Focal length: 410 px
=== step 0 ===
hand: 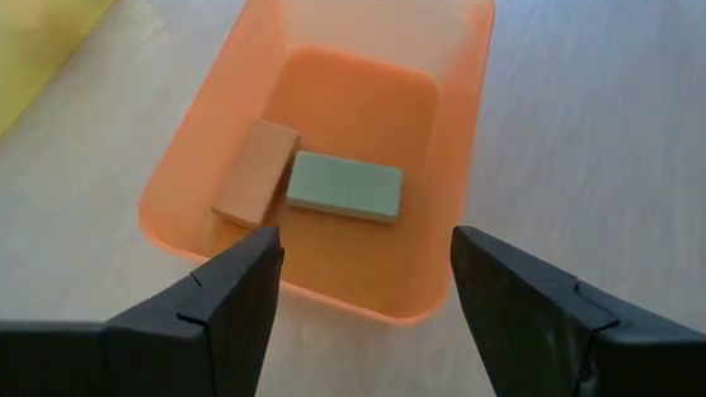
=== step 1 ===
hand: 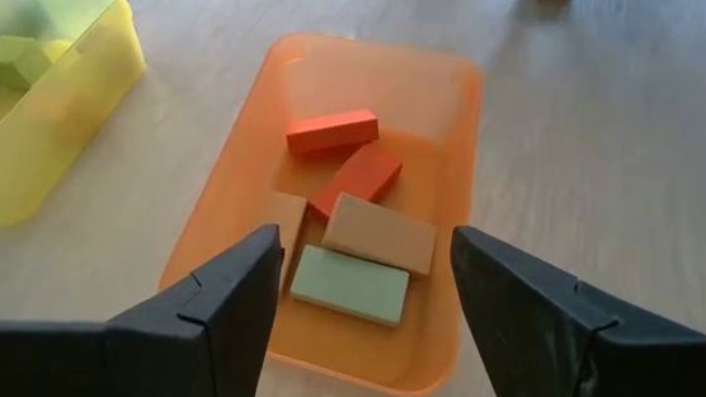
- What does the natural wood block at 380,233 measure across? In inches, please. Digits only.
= 1.2
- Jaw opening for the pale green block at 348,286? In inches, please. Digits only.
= 1.1
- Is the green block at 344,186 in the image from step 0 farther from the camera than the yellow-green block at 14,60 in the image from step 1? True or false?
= False.
